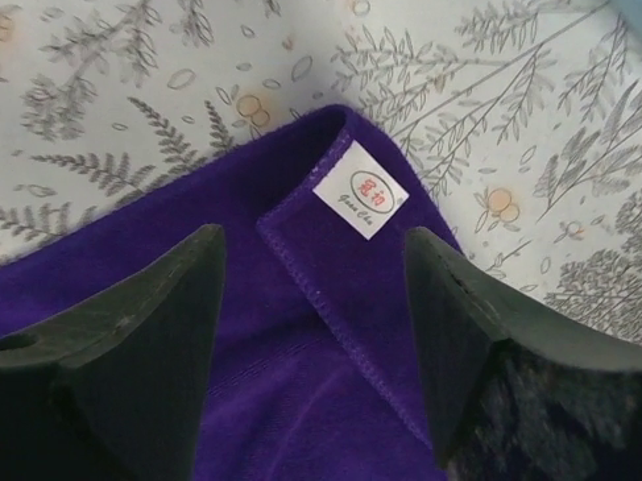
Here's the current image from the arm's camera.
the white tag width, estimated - 3 centimetres
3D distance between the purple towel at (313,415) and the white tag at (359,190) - 10 centimetres
